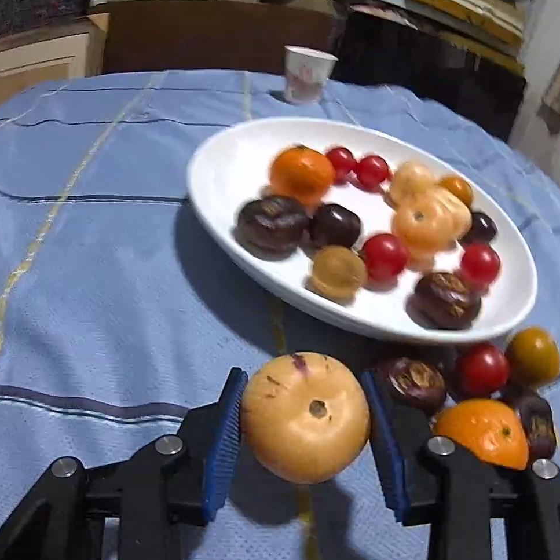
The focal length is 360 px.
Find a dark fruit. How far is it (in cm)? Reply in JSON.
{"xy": [271, 223], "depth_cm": 19.0}
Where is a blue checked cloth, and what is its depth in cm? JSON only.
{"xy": [127, 320], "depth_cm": 16.0}
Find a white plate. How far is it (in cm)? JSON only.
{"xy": [229, 166], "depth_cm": 24.3}
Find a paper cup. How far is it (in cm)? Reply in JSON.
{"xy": [310, 67], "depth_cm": 42.6}
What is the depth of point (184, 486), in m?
0.067
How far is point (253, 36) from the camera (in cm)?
103.6
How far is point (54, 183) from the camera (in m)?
0.227
